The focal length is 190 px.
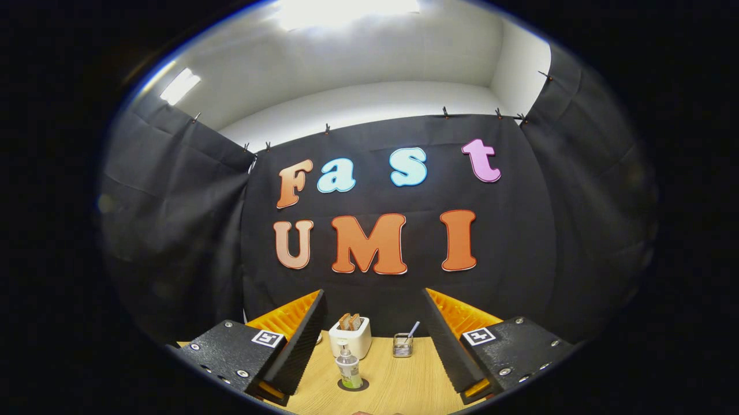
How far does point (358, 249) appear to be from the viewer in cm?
76.8

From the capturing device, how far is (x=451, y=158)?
0.80 m

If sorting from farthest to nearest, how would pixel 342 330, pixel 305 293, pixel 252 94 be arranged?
1. pixel 252 94
2. pixel 305 293
3. pixel 342 330

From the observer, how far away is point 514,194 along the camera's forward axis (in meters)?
0.69

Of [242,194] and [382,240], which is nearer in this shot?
[382,240]

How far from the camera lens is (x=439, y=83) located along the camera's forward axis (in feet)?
5.18

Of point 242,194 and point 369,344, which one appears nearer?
point 369,344

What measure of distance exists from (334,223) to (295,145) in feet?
2.42

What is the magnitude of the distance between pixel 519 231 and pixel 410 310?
0.60 meters

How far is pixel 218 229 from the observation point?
85.3 centimetres

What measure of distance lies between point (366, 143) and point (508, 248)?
895 mm

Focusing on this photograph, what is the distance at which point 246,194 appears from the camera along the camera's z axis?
1.10 m

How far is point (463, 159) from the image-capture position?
78.7cm

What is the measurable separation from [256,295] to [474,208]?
127.1 cm

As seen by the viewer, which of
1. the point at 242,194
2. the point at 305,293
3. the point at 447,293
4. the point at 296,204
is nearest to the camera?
the point at 447,293

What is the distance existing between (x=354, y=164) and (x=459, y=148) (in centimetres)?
53.3

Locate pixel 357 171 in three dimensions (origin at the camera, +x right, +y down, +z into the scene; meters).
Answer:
(-0.082, -0.240, 0.888)

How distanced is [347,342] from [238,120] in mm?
3301

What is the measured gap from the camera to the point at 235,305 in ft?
2.60

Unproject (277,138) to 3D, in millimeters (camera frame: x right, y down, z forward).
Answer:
(-1009, -927, 1652)

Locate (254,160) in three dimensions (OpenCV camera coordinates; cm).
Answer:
(-96.6, -50.6, 125.7)

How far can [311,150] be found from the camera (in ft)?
3.43

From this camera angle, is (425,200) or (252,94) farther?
(252,94)
